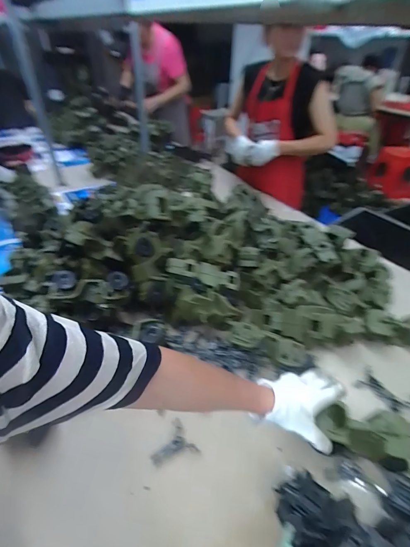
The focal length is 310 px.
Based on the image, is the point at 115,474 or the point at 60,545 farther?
the point at 115,474

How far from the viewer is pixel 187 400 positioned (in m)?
0.379

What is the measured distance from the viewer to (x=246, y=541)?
462mm

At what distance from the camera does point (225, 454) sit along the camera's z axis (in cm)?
54.6

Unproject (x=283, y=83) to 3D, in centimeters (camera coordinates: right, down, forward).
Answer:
(33.2, -80.9, 129.7)

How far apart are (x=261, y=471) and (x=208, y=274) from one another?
423 mm

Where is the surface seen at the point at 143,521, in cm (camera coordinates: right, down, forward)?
(-9.7, 39.2, 48.3)

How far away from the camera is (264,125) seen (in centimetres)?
128.0

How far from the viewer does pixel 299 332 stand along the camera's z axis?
0.658 m

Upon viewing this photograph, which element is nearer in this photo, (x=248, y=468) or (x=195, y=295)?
(x=248, y=468)

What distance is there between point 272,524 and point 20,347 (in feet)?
1.558

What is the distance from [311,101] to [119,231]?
899 millimetres

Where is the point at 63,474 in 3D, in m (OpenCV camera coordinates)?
(-0.238, 0.338, 0.513)

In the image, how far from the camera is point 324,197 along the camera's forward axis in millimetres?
2583

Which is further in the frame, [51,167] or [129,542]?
[51,167]

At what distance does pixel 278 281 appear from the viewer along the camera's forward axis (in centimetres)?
78.2

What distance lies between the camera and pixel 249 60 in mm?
1433

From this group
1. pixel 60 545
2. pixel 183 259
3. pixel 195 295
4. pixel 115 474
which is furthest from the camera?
pixel 183 259

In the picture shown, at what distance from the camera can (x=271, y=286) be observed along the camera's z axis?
78.6 cm

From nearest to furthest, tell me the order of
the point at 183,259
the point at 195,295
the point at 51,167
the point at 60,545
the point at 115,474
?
the point at 60,545
the point at 115,474
the point at 195,295
the point at 183,259
the point at 51,167

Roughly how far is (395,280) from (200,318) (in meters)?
0.660

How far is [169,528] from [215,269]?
519mm

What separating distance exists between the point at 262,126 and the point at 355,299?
864mm
